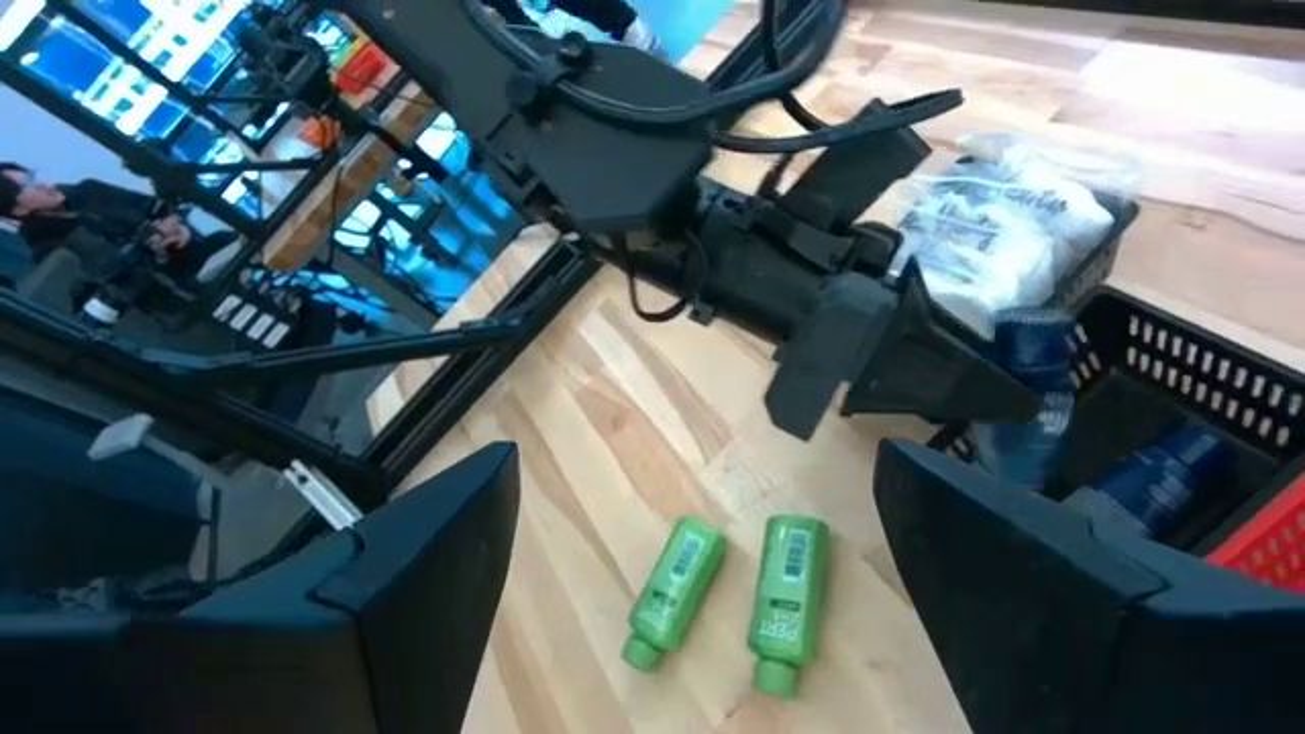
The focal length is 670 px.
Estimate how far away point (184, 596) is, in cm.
67.3
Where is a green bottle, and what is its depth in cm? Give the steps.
Position in the image: (690, 559)
Opposite edges: (636, 668), (707, 526)
Apparent span = √((707 - 636)² + (668 - 526)²) = 159 px
Physical span ≈ 9.9 cm
Depth = focal length · physical span / apparent span = 670 · 9.9 / 159 = 41.7 cm
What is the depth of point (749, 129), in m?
0.662
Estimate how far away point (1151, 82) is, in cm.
42.8
